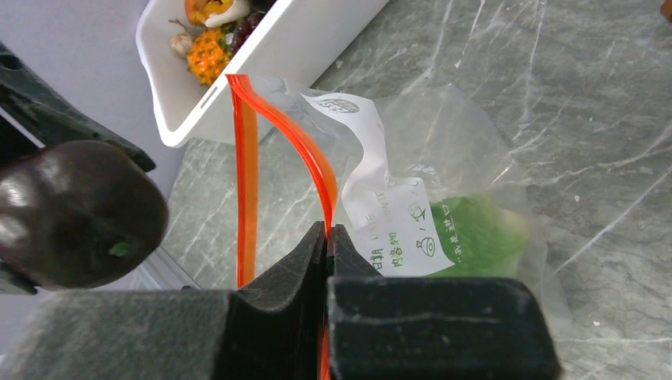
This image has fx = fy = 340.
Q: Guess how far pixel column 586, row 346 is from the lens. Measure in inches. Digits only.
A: 11.4
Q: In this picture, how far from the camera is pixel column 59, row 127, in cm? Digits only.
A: 16.5
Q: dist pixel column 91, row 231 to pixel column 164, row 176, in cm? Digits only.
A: 64.4
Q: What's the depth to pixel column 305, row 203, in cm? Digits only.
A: 49.8
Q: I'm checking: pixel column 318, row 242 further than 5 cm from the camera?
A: yep
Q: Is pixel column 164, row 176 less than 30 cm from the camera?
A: nope
